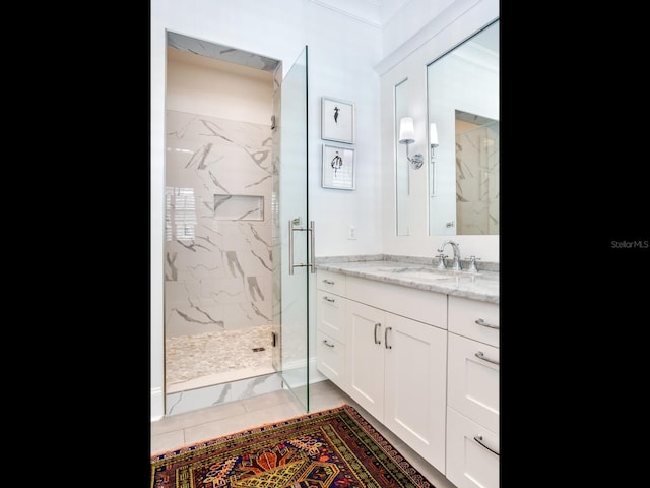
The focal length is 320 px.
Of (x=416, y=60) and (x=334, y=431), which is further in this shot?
(x=416, y=60)

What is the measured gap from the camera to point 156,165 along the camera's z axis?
174 centimetres

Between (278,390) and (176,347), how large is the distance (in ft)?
3.87

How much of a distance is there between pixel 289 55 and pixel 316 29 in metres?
0.31

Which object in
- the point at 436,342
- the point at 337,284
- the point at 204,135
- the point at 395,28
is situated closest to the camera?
the point at 436,342

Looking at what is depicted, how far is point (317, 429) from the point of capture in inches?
62.3

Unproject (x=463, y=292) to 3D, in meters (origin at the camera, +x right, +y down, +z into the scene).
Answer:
(0.46, 0.16, 1.05)

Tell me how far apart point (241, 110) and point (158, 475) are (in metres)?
3.01

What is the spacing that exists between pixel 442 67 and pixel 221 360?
8.17 feet

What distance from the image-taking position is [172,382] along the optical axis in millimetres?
1944

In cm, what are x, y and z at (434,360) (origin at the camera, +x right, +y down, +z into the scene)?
(41, 43, 119)

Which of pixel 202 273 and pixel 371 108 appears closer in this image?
pixel 371 108

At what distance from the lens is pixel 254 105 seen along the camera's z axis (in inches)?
129

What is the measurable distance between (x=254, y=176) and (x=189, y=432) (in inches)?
93.1

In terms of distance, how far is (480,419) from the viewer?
3.31 feet

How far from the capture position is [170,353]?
256 cm

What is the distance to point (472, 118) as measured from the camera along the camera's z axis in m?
1.77

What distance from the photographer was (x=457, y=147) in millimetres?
1861

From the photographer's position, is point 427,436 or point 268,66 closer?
point 427,436

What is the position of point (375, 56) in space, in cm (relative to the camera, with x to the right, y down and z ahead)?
(39, -144, 244)

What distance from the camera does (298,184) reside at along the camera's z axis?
176 cm

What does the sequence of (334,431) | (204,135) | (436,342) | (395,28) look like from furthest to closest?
(204,135) → (395,28) → (334,431) → (436,342)

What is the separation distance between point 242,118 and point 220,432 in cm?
278
